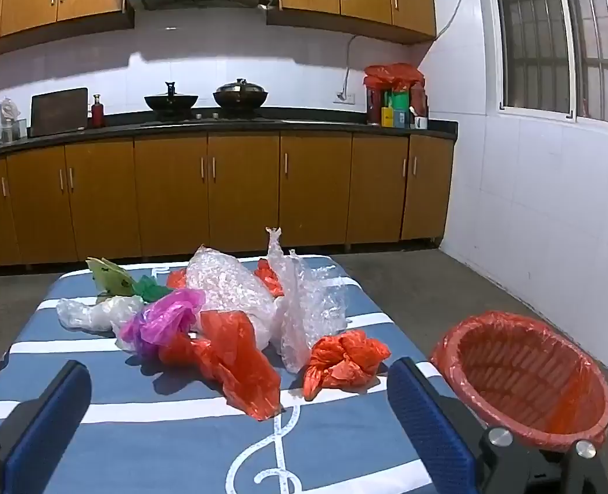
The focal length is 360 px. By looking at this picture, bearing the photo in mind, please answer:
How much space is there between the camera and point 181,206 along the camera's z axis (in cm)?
177.5

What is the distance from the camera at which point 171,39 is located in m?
1.919

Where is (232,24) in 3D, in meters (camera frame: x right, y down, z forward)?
(-0.410, -1.487, 2.009)

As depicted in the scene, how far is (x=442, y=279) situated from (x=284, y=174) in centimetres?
105.0

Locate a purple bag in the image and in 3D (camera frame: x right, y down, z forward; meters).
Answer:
(165, 319), at (-0.138, 0.073, 0.336)

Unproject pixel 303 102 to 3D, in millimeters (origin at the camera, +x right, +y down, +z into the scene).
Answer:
(25, -992, 2324)

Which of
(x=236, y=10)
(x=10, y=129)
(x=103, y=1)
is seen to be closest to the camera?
(x=103, y=1)

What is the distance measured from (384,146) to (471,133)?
0.593 meters

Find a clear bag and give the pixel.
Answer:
[93,313]

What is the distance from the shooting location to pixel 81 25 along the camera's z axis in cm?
152.2

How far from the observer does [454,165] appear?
217.4cm

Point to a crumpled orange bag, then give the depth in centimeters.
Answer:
(343, 362), 37.4 centimeters

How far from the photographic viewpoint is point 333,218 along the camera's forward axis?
6.772 feet

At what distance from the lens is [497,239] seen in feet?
6.087

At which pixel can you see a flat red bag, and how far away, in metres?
[238,362], 0.322 metres

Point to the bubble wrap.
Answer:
[244,299]

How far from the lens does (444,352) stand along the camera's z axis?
1.451 ft

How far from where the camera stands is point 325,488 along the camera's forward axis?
245mm

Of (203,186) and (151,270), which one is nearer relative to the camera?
(151,270)

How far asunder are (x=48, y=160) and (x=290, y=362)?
179.3 centimetres

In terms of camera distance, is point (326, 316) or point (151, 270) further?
point (151, 270)

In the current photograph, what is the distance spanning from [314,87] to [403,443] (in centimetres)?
239.3
